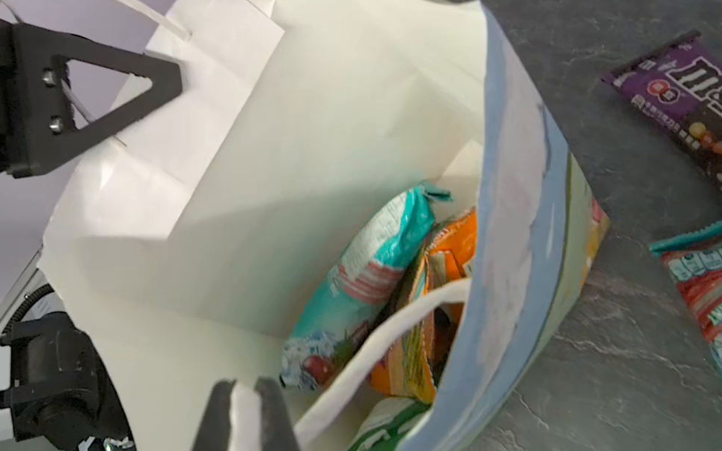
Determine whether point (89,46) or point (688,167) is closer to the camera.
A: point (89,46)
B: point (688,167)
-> A: point (89,46)
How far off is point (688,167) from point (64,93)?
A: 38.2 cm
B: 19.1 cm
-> A: 38.2 cm
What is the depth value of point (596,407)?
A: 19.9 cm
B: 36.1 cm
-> B: 36.1 cm
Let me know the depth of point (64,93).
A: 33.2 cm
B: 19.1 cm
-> B: 19.1 cm
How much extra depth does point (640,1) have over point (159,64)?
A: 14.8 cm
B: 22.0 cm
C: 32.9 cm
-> B: 22.0 cm
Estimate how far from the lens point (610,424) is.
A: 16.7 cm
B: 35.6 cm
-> B: 35.6 cm
